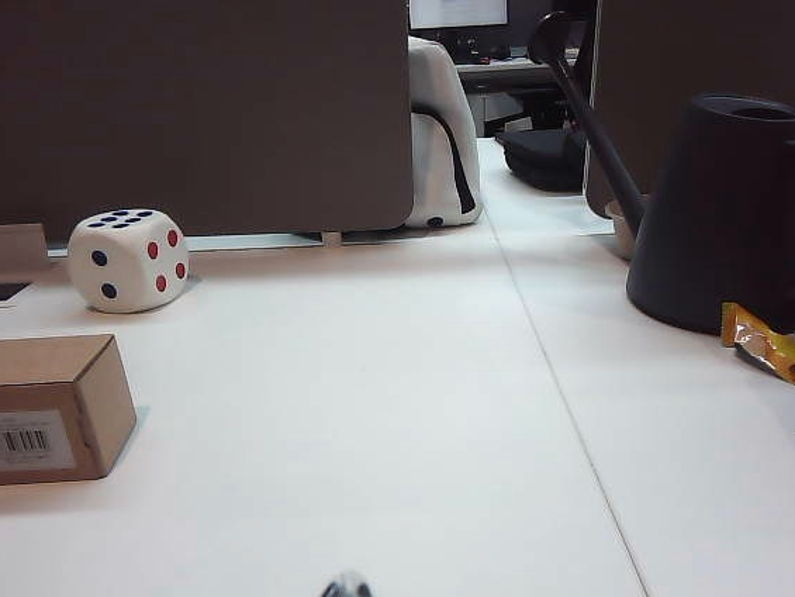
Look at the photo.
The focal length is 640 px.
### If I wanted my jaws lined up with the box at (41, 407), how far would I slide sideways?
left 20.4 cm

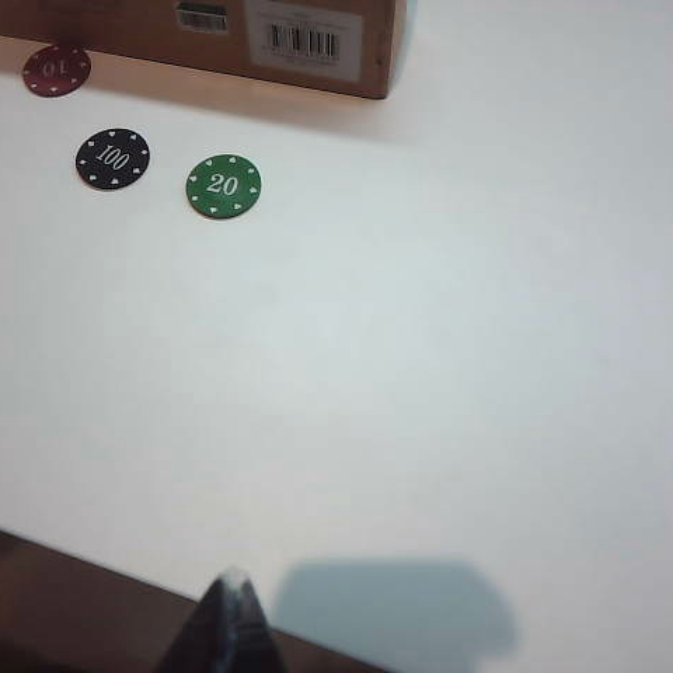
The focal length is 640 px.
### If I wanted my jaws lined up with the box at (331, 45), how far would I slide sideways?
right 2.3 cm

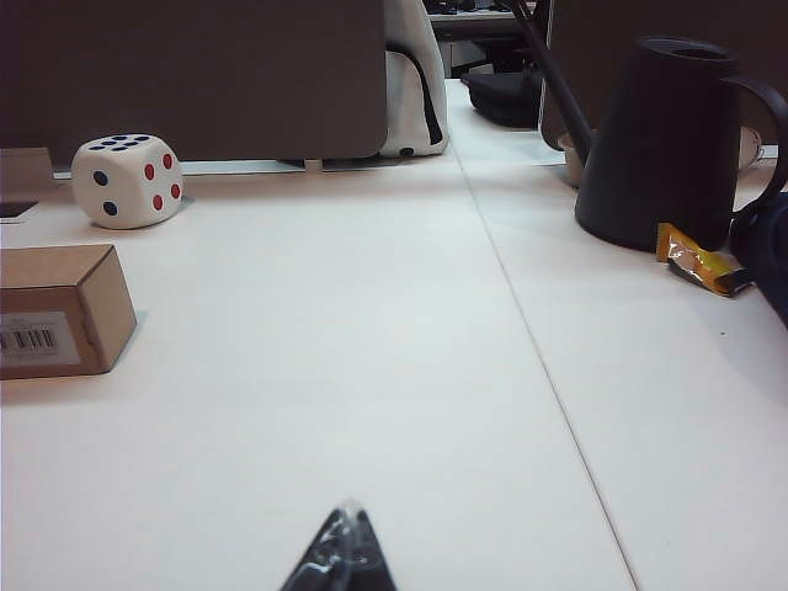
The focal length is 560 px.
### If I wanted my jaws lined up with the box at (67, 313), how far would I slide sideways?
left 20.6 cm

